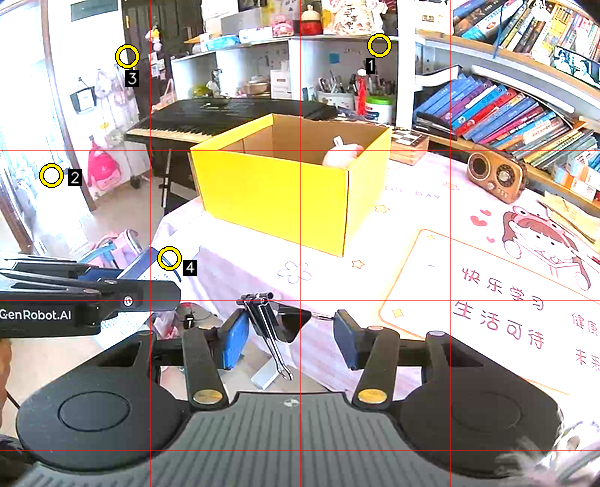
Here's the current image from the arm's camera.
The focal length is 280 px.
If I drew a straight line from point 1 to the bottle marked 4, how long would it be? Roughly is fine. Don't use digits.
One hundred four centimetres.
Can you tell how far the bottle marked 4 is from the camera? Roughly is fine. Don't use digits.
Seventeen centimetres.
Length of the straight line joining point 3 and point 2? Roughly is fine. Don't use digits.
One hundred eighty-one centimetres.
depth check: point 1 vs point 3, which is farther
Point 3.
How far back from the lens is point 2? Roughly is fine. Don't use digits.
Two hundred forty-two centimetres.
